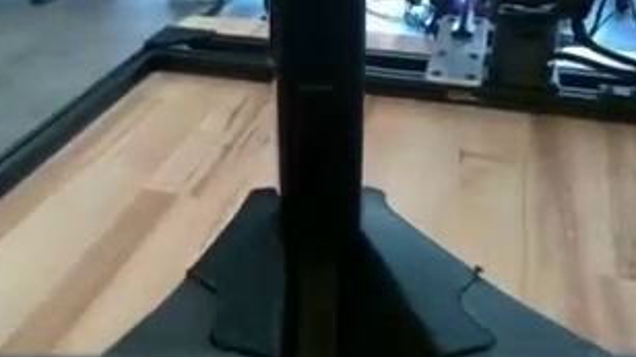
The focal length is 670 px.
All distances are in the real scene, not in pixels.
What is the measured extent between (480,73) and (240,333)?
61.4 centimetres

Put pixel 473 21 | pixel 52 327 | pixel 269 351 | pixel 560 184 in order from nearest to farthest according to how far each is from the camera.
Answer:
1. pixel 269 351
2. pixel 52 327
3. pixel 560 184
4. pixel 473 21

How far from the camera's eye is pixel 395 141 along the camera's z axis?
575 mm

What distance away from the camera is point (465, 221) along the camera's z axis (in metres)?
0.48

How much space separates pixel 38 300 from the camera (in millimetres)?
389

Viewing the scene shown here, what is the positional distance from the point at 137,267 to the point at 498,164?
0.29 m

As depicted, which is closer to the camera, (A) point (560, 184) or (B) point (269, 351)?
(B) point (269, 351)

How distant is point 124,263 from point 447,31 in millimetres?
470

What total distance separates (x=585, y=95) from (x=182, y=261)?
1.299ft

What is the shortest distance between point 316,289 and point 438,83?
567 mm

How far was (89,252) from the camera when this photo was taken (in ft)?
1.41

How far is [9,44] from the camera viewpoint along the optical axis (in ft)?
10.02

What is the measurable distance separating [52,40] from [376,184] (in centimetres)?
296.7

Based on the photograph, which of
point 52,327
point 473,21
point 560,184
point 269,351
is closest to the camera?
point 269,351

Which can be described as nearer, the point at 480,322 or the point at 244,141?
the point at 480,322

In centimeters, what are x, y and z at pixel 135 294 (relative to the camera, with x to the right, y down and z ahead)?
(-10.9, 6.8, 39.7)

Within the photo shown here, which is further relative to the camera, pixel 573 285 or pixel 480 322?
pixel 573 285

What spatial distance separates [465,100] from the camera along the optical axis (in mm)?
639

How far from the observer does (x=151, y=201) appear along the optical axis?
0.48 metres

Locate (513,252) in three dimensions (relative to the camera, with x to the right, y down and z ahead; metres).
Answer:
(0.123, 0.046, 0.449)

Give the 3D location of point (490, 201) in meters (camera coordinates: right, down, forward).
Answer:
(0.123, 0.015, 0.501)

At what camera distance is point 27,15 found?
11.212 ft

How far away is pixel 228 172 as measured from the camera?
0.52 m
